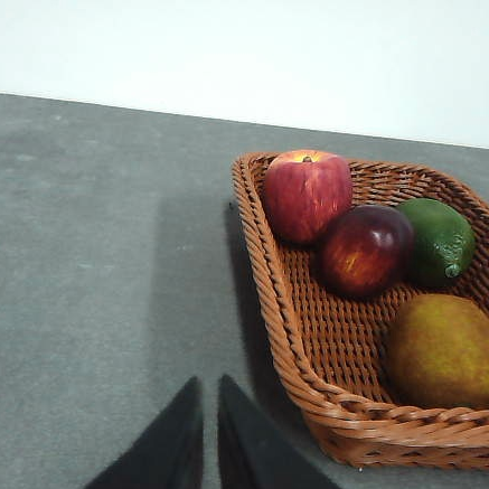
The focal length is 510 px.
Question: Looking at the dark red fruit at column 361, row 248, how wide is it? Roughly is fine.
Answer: 58 mm.

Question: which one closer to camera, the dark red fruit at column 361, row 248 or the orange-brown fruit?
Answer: The orange-brown fruit.

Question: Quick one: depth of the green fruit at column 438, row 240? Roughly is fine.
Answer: 352 mm.

